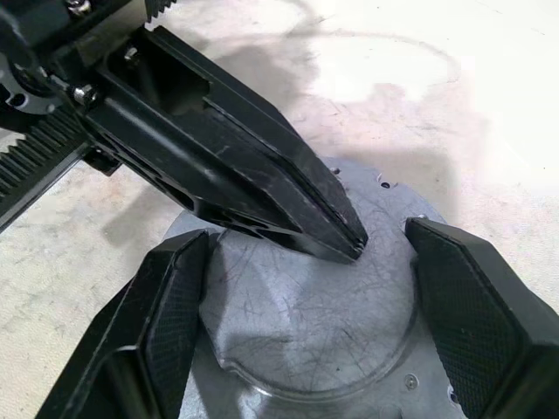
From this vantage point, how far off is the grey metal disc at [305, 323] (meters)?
0.084 meters

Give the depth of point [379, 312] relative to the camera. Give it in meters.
0.085 meters

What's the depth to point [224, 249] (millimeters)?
98 millimeters

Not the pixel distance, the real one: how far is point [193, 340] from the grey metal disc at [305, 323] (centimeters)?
2.7 centimeters

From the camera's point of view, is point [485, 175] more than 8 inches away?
No

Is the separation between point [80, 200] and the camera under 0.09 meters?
No

